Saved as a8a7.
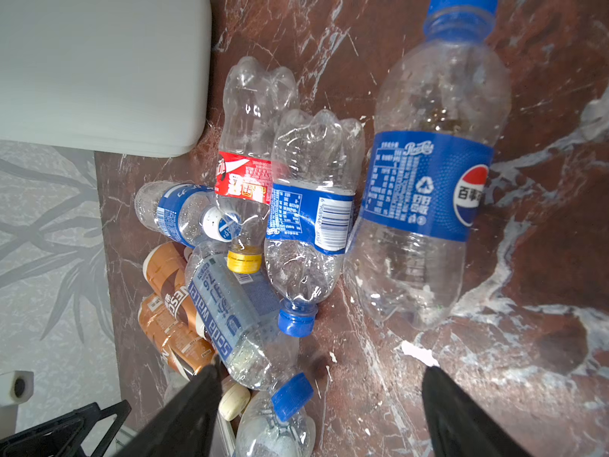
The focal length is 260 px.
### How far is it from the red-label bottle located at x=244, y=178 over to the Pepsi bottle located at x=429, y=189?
5.3 in

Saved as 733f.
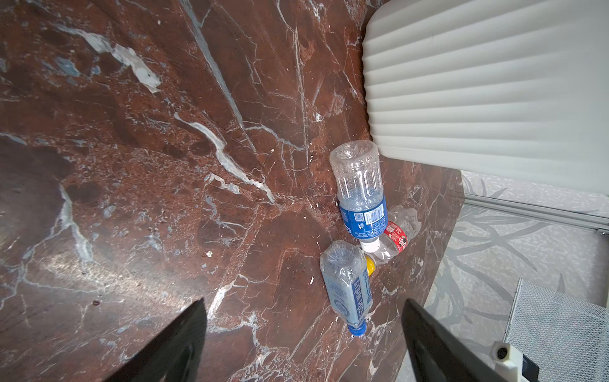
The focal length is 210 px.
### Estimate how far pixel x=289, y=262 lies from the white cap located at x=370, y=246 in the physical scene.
5.2 in

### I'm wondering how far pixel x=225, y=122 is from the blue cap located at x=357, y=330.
14.1 in

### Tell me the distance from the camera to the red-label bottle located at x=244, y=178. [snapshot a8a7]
7.9 in

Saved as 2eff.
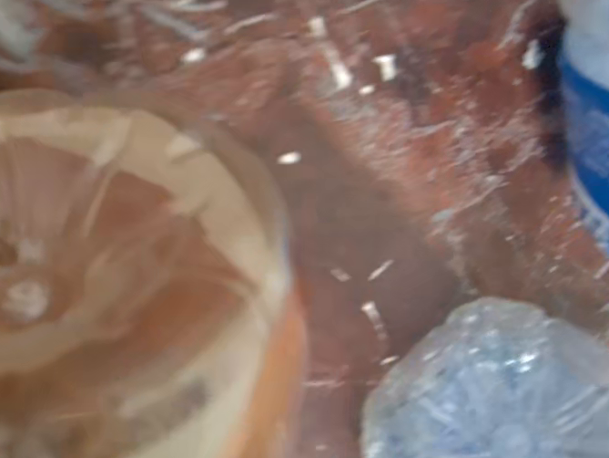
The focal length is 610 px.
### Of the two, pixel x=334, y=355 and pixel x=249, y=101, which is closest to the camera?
pixel x=249, y=101

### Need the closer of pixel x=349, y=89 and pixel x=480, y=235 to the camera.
pixel x=349, y=89

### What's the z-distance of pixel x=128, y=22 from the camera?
3.6 in

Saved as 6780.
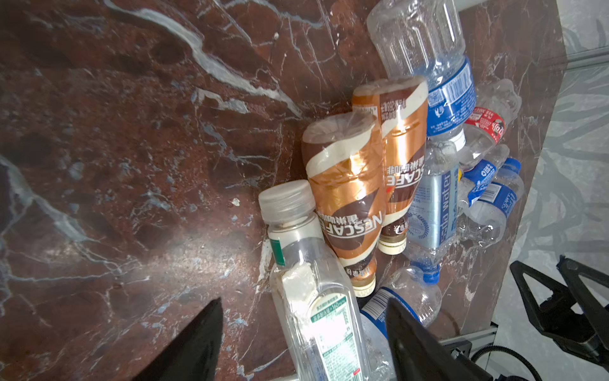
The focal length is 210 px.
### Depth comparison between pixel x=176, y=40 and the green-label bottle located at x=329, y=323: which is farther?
the green-label bottle located at x=329, y=323

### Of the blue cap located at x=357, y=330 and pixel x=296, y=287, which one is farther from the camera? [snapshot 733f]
the blue cap located at x=357, y=330

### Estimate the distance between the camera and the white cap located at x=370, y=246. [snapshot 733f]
13.1 in

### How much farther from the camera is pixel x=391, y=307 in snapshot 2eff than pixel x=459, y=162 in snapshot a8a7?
2.3 in

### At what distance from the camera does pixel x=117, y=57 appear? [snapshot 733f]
5.8 in

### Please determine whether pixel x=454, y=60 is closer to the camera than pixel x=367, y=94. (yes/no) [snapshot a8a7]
yes

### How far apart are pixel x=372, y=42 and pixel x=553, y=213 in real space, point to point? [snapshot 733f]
33.8 in

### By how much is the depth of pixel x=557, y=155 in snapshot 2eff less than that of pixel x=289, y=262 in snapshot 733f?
4.1 in

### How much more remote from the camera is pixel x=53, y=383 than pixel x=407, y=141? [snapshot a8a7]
18.8 in

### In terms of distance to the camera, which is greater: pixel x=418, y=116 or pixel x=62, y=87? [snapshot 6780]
pixel x=418, y=116

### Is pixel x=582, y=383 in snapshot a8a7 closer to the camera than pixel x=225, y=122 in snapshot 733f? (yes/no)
yes

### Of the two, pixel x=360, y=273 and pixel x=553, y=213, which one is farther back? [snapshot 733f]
pixel x=553, y=213

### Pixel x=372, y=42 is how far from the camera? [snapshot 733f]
10.9 in

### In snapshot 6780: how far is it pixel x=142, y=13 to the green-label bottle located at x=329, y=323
8.3 in

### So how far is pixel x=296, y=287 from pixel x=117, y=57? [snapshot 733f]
11.4 in

